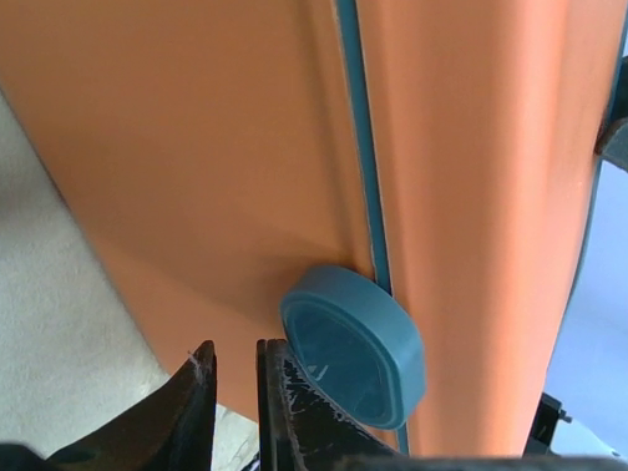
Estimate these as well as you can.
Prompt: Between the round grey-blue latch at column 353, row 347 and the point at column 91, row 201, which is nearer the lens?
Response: round grey-blue latch at column 353, row 347

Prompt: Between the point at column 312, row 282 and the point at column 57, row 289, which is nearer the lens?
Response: point at column 312, row 282

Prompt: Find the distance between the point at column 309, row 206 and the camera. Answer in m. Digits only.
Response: 0.130

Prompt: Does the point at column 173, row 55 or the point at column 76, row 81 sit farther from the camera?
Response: point at column 76, row 81

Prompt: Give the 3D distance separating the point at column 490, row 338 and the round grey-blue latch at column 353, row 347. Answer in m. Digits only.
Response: 0.033

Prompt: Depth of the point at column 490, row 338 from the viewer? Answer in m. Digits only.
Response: 0.130

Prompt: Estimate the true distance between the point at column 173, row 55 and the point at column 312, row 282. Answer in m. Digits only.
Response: 0.063

